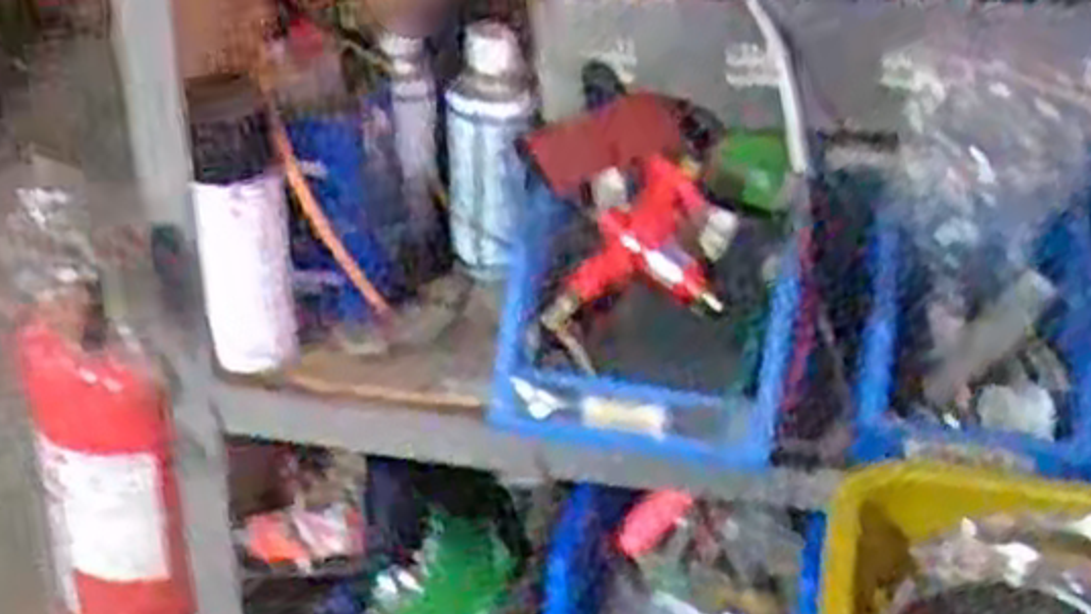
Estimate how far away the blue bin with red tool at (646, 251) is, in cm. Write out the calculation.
Edges: (646, 91), (646, 451)
Actual size parallel to the image plane ~ 27.1 cm
Size in pixels = 451 - 91 = 360 px
Focal length ~ 1560 px
Distance from the camera = focal length * actual size / size in pixels = 1560 * 27.1 / 360 = 117.4 cm
